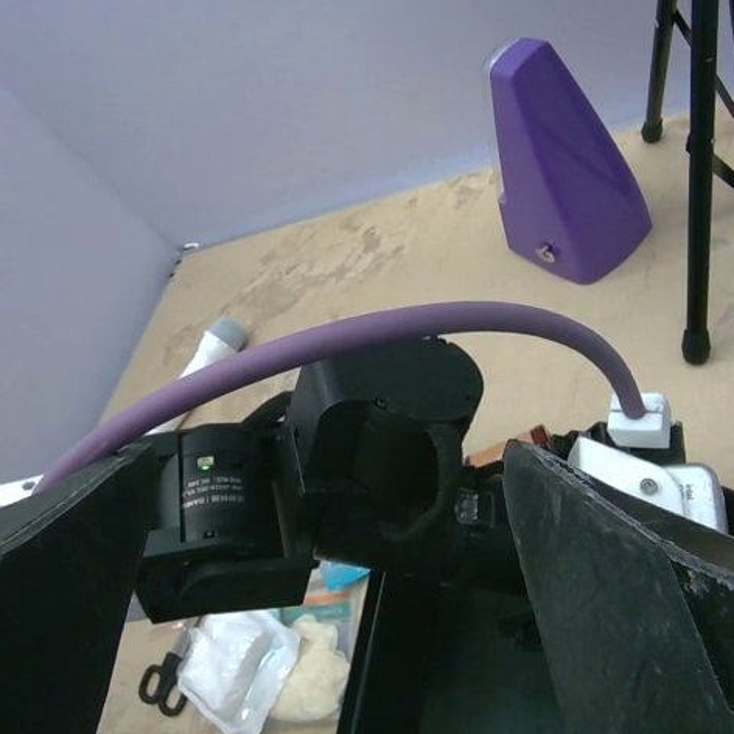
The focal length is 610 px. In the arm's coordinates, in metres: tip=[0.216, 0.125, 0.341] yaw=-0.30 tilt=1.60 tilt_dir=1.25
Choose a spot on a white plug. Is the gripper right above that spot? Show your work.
White plug: at (649, 431)
Going straight down, the gripper lands at: (639, 721)
Gap right in the image ≈ 0.067 m
Gap up in the image ≈ 0.046 m
Image right, in the arm's axes = (cos(yaw), sin(yaw)) = (cos(-0.30), sin(-0.30)) = (0.955, -0.296)
Image up, in the arm's axes = (-sin(yaw), cos(yaw)) = (0.296, 0.955)
Move = gap right * image right + gap up * image up = 0.067 * (0.955, -0.296) + 0.046 * (0.296, 0.955) = (0.078, 0.024) m
Goal = tip + move = (0.216, 0.125) + (0.078, 0.024) = (0.294, 0.149) m
Distance to move = sqrt(0.078^2 + 0.024^2) = 0.082 m
Lined up (within 0.02 m)? 0.082 >= 0.02, so no
